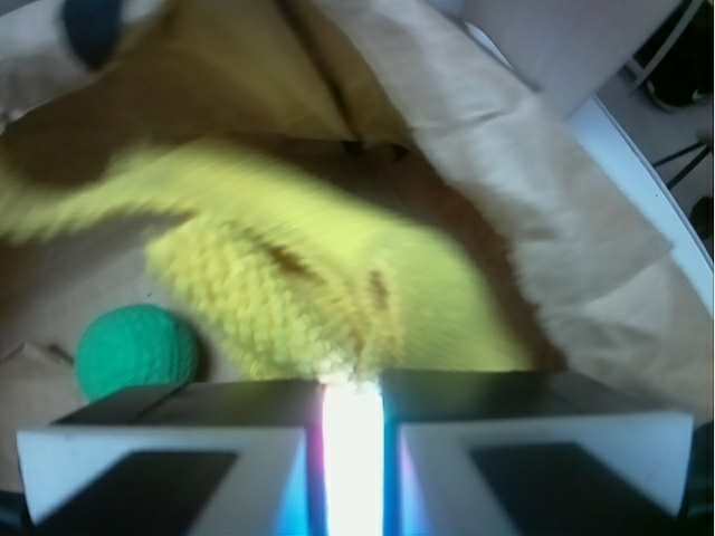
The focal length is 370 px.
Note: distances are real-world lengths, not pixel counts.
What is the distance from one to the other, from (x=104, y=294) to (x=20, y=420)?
5.7 centimetres

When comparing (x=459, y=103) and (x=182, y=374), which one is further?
(x=182, y=374)

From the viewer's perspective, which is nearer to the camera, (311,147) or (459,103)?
(459,103)

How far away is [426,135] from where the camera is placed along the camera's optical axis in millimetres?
54

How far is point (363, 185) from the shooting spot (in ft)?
0.49

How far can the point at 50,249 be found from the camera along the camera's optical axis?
0.438ft

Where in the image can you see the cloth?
[335, 268]

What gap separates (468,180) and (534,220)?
0.01 meters

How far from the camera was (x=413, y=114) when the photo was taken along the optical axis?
2.10 inches

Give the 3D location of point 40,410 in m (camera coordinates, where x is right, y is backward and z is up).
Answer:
(-0.111, -0.127, -0.051)

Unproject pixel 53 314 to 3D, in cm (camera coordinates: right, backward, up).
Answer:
(-10.9, -13.3, -1.6)

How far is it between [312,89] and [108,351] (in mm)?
99

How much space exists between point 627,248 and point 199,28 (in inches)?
3.26

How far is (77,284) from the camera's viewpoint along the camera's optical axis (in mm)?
136

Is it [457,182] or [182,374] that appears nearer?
[457,182]

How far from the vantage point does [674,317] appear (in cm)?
5.5

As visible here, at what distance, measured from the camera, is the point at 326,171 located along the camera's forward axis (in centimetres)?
15.0

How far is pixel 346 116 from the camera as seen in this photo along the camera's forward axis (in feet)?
0.29
